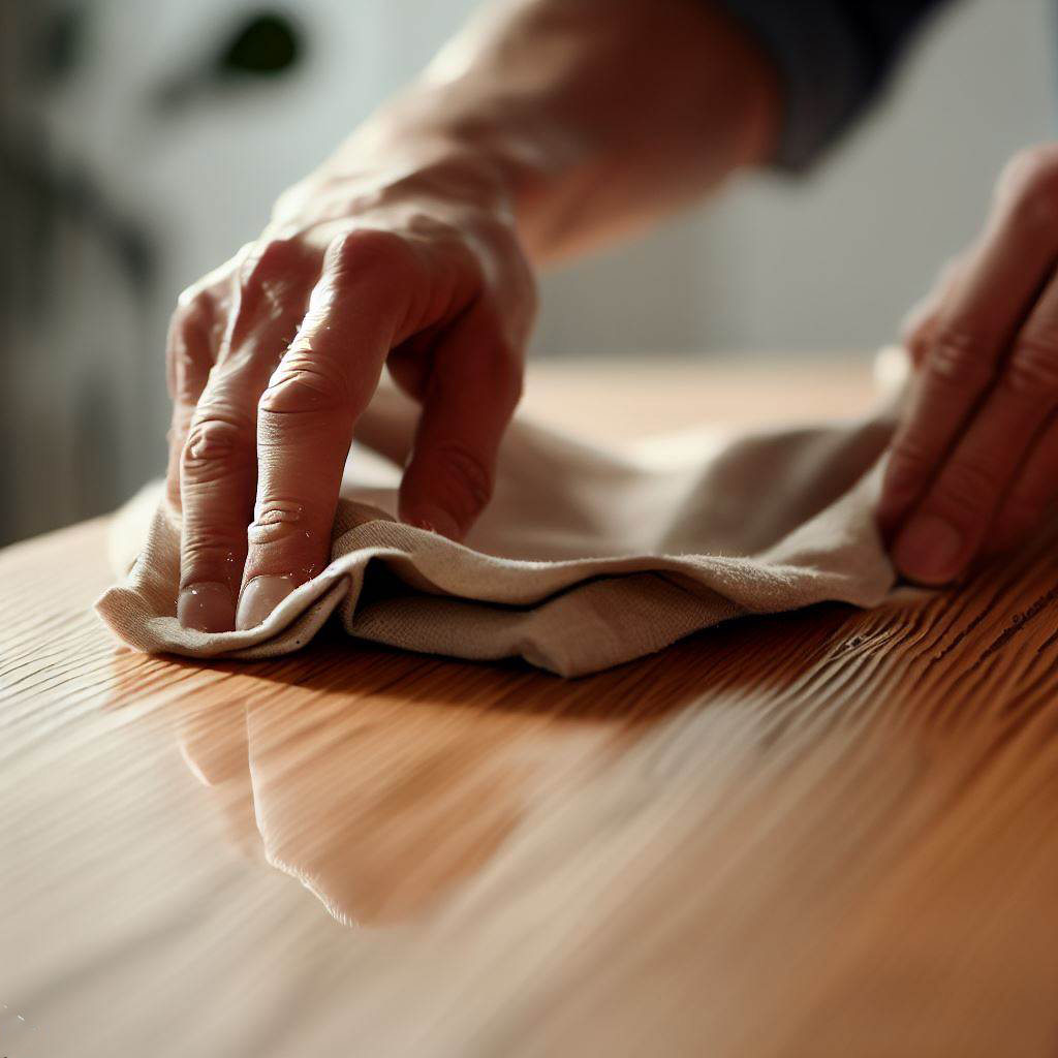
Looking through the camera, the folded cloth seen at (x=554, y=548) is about 50.7 cm away.
